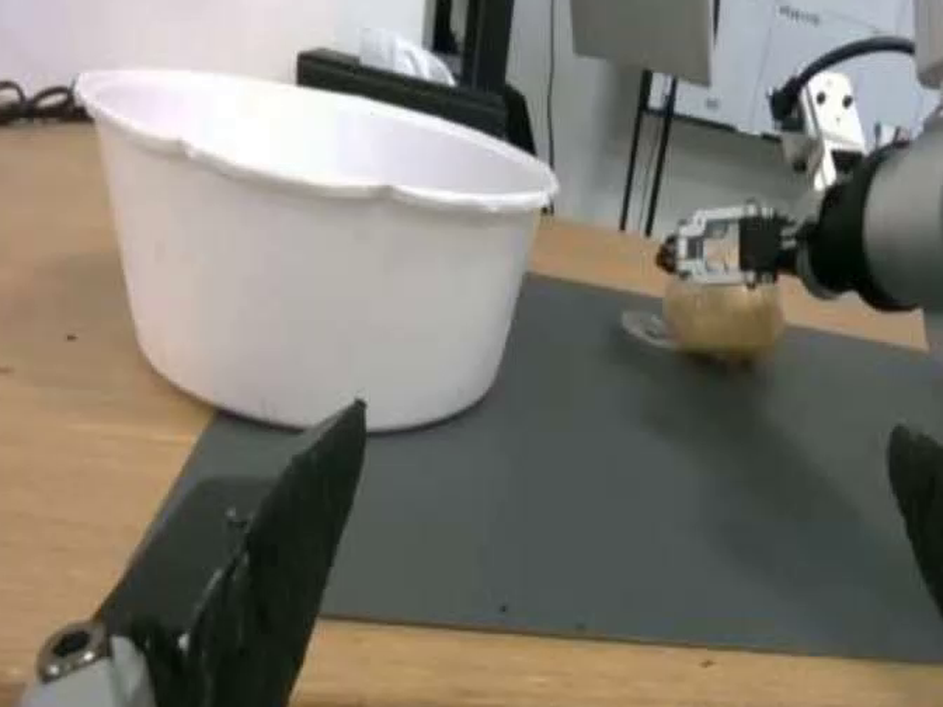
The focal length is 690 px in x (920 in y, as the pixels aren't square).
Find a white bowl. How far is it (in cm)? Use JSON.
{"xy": [327, 244], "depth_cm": 26.7}
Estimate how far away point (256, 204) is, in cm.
25.7
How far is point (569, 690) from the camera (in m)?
0.236
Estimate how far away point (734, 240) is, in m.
0.410
